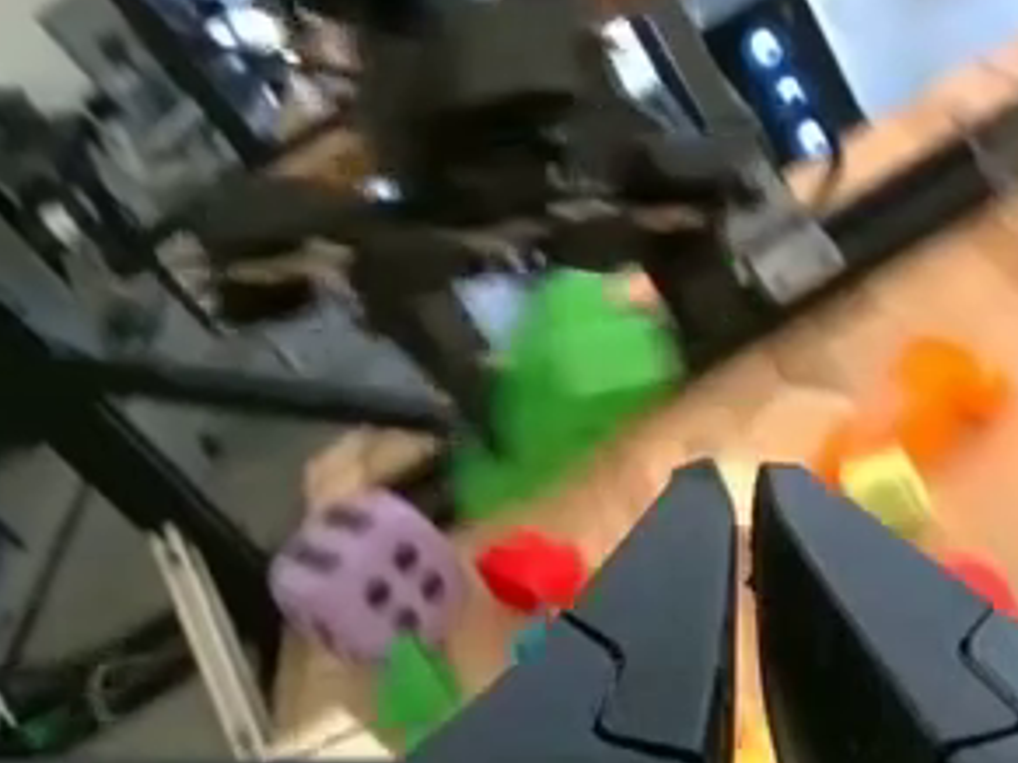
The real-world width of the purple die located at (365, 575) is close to 10.7 cm.
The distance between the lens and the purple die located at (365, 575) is 63.5 cm.
